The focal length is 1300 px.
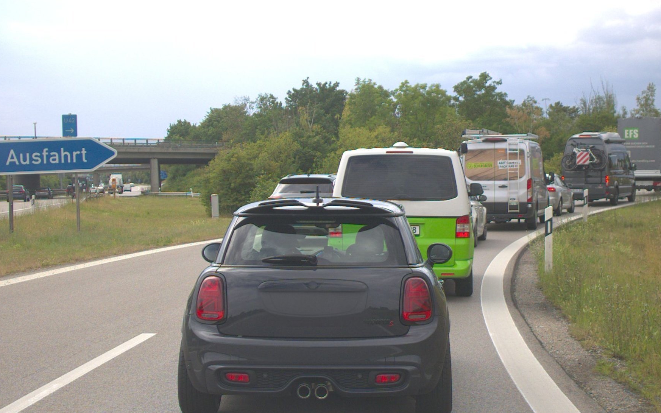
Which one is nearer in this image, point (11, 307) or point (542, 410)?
point (542, 410)

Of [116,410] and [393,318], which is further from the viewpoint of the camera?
[116,410]

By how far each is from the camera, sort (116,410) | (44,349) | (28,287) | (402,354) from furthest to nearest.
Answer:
1. (28,287)
2. (44,349)
3. (116,410)
4. (402,354)

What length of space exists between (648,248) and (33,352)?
69.9 ft

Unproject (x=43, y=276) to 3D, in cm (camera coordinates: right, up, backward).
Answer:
(-437, -106, -1976)

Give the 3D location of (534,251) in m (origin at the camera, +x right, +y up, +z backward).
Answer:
(4.24, -0.92, -26.91)

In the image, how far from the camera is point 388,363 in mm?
7770

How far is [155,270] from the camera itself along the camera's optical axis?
69.1ft

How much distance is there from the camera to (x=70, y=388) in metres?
9.62

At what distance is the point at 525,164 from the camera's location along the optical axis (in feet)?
112

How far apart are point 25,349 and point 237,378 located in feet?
14.8

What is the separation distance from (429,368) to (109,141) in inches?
1180

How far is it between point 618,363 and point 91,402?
4773 millimetres

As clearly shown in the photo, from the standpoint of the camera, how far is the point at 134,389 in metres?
9.60

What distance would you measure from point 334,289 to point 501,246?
20.2 m

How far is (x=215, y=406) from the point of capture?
7990mm

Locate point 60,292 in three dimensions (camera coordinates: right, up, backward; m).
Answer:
(-3.59, -1.13, -17.29)

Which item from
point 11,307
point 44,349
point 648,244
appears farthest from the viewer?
point 648,244

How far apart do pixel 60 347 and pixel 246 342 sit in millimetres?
4567

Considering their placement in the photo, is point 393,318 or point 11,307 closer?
point 393,318

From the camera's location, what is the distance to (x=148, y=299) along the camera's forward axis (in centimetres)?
1650

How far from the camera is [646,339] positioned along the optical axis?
1139 centimetres

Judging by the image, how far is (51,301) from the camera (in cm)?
1618
